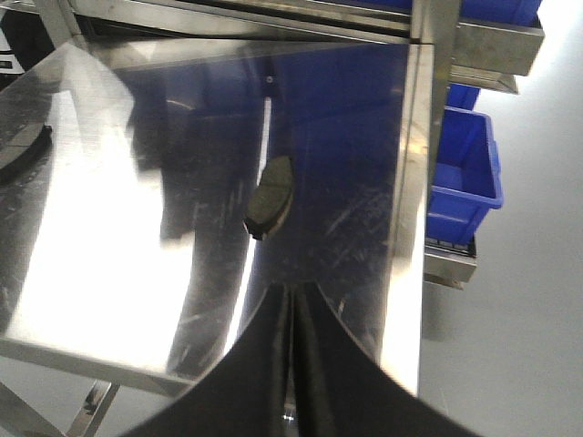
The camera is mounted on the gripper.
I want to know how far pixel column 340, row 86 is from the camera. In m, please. Approximately 0.603 metres
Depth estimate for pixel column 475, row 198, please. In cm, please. Approximately 99.2 centimetres
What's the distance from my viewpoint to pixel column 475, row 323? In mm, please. Approximately 1182 millimetres
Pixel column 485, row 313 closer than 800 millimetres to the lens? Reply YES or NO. NO
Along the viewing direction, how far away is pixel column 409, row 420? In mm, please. Approximately 61 millimetres
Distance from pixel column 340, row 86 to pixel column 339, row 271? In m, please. Approximately 0.309 metres
